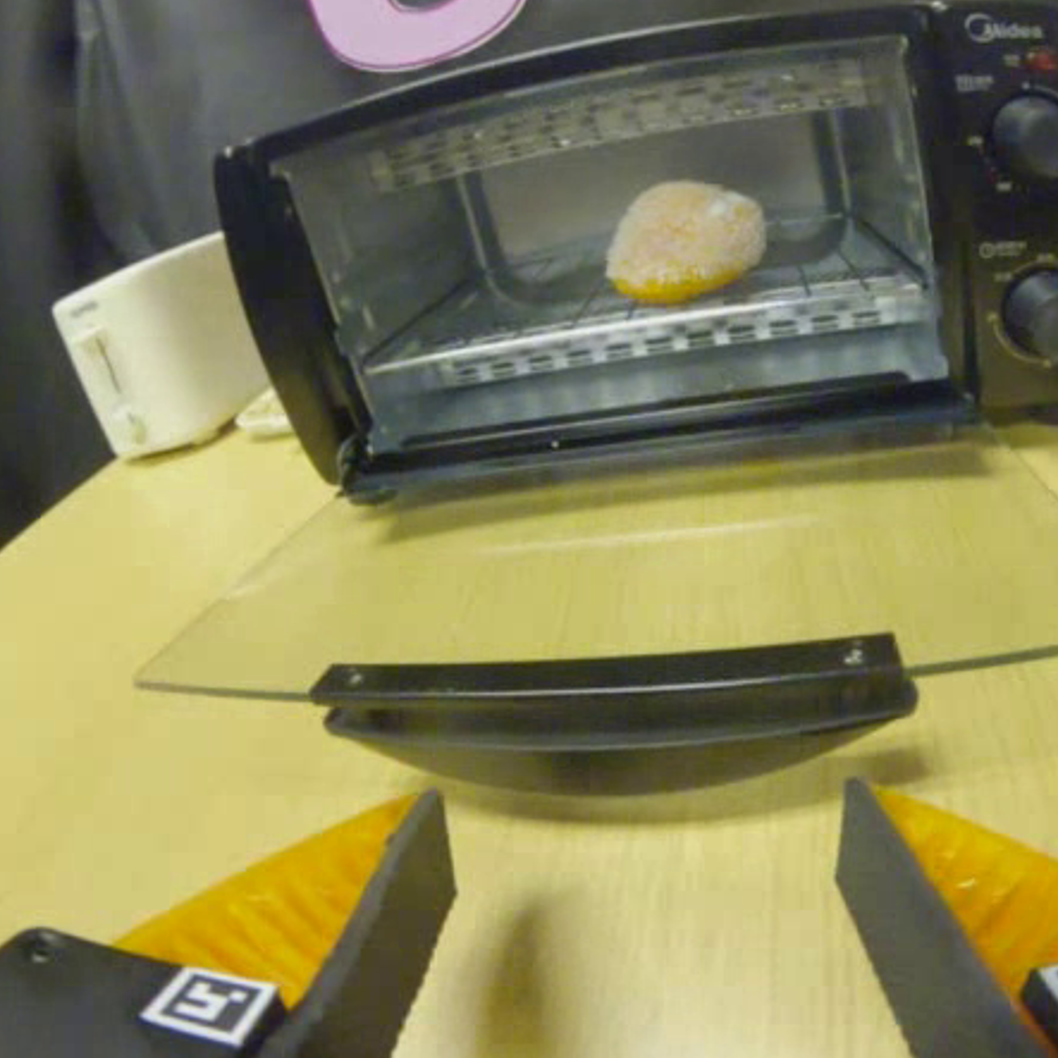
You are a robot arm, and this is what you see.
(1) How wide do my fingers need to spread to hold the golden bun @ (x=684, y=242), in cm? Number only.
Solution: 6.8
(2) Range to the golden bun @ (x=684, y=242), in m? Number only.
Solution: 0.323
